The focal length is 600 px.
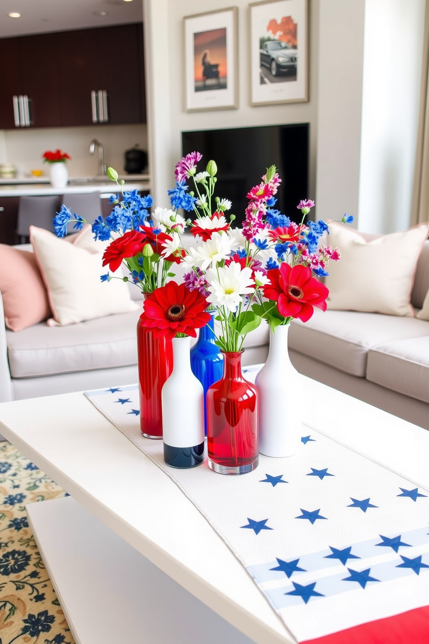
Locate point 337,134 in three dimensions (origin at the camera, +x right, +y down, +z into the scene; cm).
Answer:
(89, -135, 433)

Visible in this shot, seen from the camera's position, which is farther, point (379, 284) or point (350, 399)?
point (379, 284)

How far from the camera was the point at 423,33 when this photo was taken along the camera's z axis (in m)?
4.24

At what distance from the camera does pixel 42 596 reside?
1520 millimetres

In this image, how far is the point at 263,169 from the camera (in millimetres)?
5109

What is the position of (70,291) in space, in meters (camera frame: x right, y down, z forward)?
(-0.62, -0.13, 2.57)

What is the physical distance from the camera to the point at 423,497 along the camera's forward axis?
114 cm

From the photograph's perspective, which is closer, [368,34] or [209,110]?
[368,34]

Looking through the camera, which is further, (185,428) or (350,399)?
(350,399)

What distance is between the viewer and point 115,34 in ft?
22.0

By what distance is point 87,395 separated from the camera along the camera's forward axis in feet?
5.75

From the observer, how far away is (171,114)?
17.6 ft

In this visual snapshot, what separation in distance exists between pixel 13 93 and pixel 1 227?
2.03 metres

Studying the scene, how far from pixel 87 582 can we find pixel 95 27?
21.9 feet

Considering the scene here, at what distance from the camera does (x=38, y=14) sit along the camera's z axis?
621cm

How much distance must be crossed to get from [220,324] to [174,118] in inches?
181

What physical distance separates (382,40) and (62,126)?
418 cm

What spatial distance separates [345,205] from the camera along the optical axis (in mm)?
4371

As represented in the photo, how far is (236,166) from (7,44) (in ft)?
12.2

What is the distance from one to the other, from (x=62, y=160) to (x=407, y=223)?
3.52 meters

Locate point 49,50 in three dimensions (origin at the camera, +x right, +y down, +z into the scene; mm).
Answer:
(-1912, -3132, 6941)

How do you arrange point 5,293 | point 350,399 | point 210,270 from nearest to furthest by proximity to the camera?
point 210,270 → point 350,399 → point 5,293

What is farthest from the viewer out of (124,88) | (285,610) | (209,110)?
(124,88)
